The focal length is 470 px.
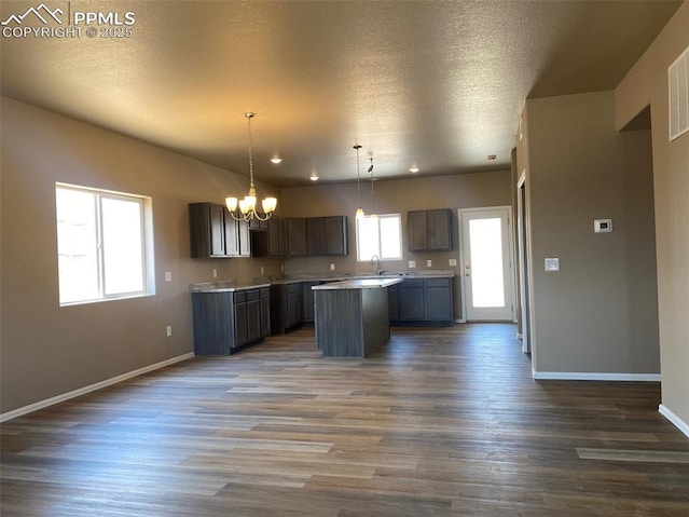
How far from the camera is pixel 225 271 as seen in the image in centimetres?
733

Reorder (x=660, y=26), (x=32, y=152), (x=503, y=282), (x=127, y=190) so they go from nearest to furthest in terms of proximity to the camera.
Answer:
1. (x=660, y=26)
2. (x=32, y=152)
3. (x=127, y=190)
4. (x=503, y=282)

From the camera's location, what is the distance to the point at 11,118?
4089 mm

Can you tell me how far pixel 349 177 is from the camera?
866 cm

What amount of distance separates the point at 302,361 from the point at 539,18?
4361 mm

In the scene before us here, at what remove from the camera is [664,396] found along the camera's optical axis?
11.4 ft

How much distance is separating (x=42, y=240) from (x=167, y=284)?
71.3 inches

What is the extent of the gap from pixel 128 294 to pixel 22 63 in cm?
278

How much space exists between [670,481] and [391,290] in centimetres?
613

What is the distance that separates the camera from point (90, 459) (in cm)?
306

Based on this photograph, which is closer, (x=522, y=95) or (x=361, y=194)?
(x=522, y=95)

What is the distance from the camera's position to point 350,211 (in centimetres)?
927

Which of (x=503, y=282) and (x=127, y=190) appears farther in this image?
(x=503, y=282)

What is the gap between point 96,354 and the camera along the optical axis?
15.9 ft

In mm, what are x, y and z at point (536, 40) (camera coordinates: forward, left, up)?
(3315, -1354, 1536)

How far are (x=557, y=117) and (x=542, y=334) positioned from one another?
2.11m

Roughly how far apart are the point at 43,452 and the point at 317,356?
333cm

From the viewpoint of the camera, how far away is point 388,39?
10.6ft

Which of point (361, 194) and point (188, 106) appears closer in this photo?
point (188, 106)

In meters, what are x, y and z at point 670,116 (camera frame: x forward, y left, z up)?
(3.16, -2.19, 0.96)

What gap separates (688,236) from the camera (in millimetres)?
2978

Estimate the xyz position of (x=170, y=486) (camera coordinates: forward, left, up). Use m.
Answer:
(2.63, 0.97, -1.27)

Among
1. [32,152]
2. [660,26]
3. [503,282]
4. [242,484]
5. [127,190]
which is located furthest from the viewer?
[503,282]
